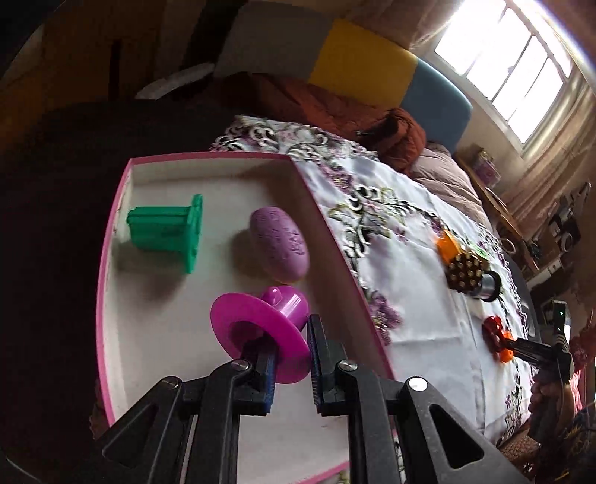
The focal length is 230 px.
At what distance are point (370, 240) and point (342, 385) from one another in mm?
230

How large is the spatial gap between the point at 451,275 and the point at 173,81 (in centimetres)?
81.5

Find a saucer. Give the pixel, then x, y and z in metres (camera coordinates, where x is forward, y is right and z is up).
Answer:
(257, 328), at (0.092, -0.015, -0.029)

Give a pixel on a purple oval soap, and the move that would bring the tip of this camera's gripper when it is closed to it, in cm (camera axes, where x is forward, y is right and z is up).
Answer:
[279,244], offset (5.0, -1.0, 4.7)

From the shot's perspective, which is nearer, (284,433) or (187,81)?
(284,433)

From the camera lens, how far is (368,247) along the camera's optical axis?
10.54 inches

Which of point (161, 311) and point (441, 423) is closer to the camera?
point (441, 423)

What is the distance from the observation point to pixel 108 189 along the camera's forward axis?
18.6 centimetres

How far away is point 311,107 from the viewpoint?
55.5 centimetres

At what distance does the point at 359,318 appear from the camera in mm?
174

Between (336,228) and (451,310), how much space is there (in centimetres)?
20.1

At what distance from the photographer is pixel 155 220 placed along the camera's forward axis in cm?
14.7

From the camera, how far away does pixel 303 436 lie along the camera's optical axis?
127 millimetres

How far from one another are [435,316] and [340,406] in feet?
0.782

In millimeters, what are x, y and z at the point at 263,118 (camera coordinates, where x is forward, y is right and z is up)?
(316, -48, 228)

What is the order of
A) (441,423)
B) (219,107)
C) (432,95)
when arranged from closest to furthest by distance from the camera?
(441,423) → (219,107) → (432,95)

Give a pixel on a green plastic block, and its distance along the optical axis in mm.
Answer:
(167, 232), 151 mm

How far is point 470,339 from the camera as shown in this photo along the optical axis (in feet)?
0.792

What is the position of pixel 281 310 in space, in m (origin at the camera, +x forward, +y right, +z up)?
(0.105, -0.005, -0.024)

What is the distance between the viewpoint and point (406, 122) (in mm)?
593

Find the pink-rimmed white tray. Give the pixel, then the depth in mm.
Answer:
(209, 158), 219 mm
